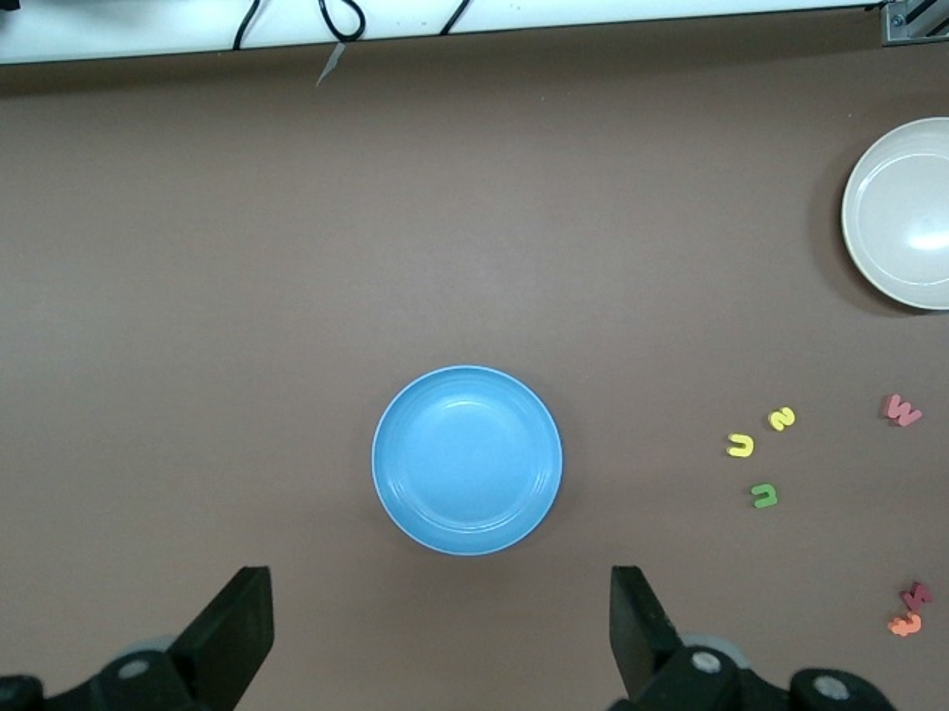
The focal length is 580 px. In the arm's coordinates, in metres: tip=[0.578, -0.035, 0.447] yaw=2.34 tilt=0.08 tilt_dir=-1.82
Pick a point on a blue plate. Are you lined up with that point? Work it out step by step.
Blue plate: at (466, 448)
Going straight down, the gripper lands at: (488, 412)
Gap right in the image ≈ -0.024 m
Gap up in the image ≈ -0.038 m
Image right, in the arm's axes = (cos(yaw), sin(yaw)) = (cos(2.34), sin(2.34)) = (-0.696, 0.718)
Image up, in the arm's axes = (-sin(yaw), cos(yaw)) = (-0.718, -0.696)
Move = gap right · image right + gap up · image up = -0.024 · (-0.696, 0.718) + (-0.038) · (-0.718, -0.696) = (0.044, 0.009) m
New position = tip + move = (0.578, -0.035) + (0.044, 0.009) = (0.622, -0.026) m
Length of the move = √(0.044² + 0.009²) = 0.045 m
Lined up (within 0.02 m)? 0.045 ≥ 0.02, so no
